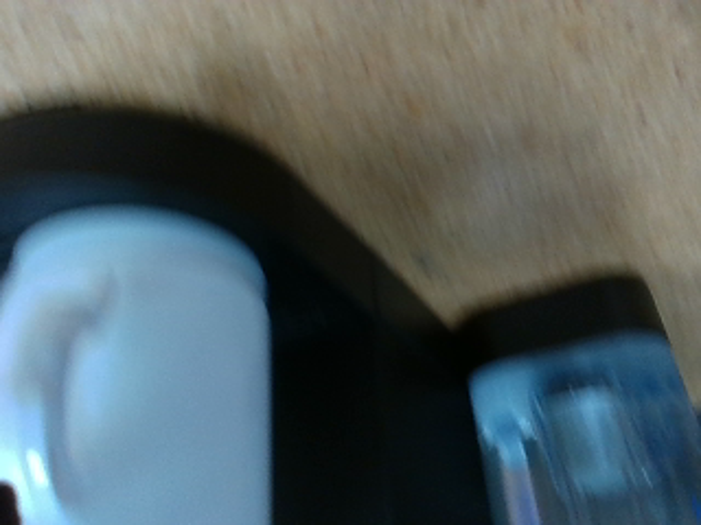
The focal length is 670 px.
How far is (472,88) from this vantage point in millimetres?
172

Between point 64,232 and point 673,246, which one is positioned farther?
point 673,246

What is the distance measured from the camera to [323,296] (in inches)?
7.83

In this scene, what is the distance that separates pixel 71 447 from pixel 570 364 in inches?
7.24

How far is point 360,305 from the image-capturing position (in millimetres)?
206

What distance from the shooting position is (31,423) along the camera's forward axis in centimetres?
12.0

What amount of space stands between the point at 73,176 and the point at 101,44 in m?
0.03

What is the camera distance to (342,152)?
189 mm

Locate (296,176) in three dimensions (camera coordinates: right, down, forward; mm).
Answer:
(-19, -25, 195)

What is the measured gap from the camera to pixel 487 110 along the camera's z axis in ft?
0.59

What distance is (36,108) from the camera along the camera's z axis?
0.17 m

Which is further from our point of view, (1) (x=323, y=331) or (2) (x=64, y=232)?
(1) (x=323, y=331)

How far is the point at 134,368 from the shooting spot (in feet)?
0.45

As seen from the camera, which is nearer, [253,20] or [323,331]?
[253,20]

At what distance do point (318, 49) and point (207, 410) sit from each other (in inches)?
3.38

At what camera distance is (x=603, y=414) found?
24.7 cm

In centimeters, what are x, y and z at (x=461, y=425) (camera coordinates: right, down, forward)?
(3.7, 6.2, 25.1)

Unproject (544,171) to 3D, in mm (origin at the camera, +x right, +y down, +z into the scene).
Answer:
(55, -27, 204)

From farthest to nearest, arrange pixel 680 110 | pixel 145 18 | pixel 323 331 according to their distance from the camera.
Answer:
pixel 323 331, pixel 680 110, pixel 145 18

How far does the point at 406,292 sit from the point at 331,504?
0.09 metres

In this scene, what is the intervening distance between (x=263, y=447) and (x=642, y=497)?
147mm

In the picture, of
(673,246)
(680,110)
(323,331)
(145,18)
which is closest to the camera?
(145,18)
